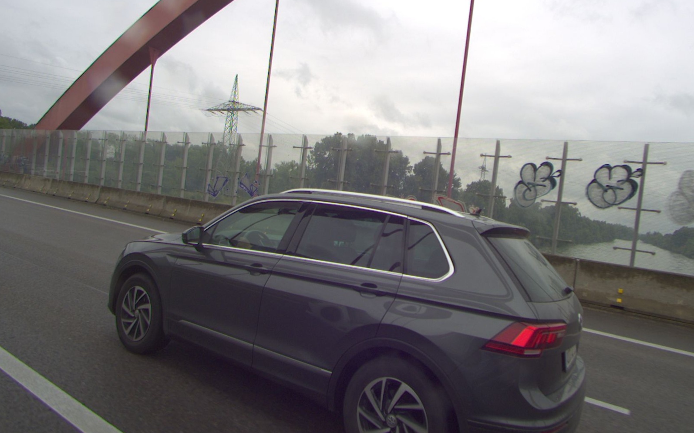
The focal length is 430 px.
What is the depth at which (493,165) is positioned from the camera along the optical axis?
1296 centimetres

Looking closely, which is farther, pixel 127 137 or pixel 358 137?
pixel 358 137

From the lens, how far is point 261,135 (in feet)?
62.8

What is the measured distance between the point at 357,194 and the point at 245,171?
50.3 m

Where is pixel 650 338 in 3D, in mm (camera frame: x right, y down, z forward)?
(5418, 2093, 7308)

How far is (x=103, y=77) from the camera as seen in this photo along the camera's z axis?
28.7m

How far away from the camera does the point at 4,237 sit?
9.76 m

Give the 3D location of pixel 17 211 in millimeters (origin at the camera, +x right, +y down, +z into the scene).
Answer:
(-11446, -157, 15863)

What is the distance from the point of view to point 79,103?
3036cm

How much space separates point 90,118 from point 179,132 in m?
13.9

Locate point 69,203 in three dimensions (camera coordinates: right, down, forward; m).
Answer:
(-14.36, -0.65, 23.43)

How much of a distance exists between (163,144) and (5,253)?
16.6m

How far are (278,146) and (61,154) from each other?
20.2m

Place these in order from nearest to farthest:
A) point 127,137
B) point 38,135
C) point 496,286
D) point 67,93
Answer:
point 496,286 → point 127,137 → point 67,93 → point 38,135

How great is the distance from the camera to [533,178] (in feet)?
40.5

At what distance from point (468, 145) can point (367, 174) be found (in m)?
62.8

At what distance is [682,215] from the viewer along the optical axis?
10.2m

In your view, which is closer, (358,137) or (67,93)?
(67,93)

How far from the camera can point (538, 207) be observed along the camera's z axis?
12.2 meters

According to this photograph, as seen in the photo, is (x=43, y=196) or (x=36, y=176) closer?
(x=43, y=196)

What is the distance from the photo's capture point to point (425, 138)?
47.1 feet

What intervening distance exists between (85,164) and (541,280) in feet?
103

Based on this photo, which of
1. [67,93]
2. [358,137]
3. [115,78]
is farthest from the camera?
[358,137]
